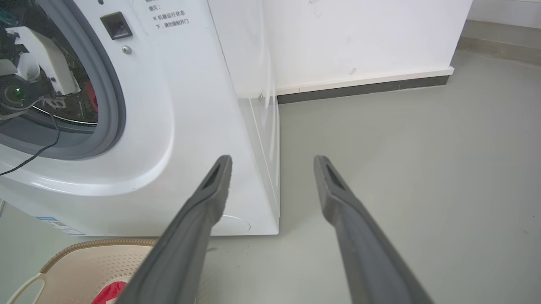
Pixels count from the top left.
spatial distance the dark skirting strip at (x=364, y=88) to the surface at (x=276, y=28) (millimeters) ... 420
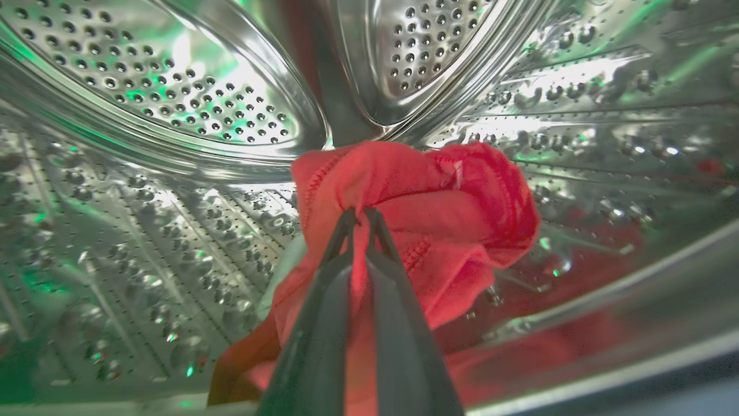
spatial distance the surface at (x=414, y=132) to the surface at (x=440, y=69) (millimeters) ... 77
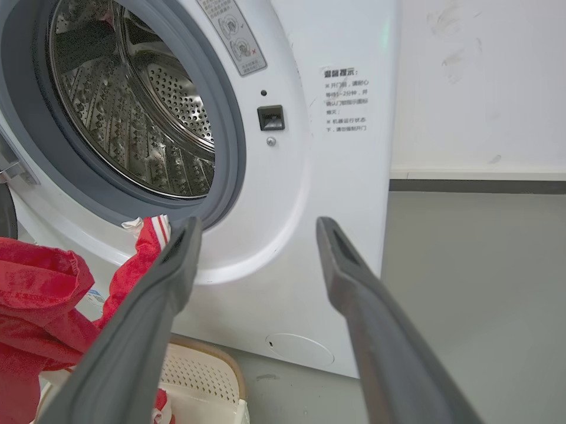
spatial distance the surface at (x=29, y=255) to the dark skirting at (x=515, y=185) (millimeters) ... 1039
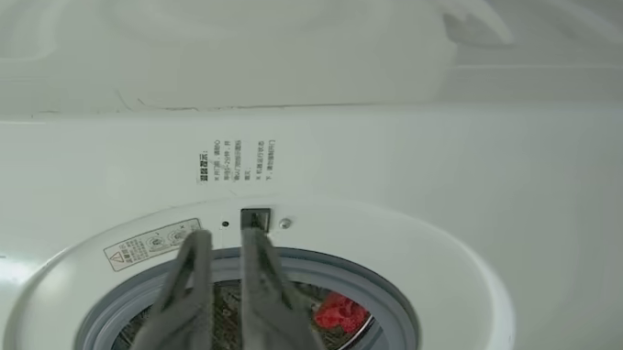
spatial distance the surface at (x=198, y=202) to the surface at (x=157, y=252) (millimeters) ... 77
